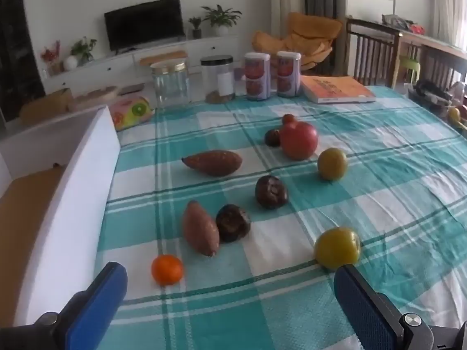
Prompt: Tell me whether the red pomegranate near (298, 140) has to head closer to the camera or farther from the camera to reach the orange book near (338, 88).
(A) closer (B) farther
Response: (B) farther

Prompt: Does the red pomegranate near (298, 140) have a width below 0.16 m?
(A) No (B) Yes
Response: (B) Yes

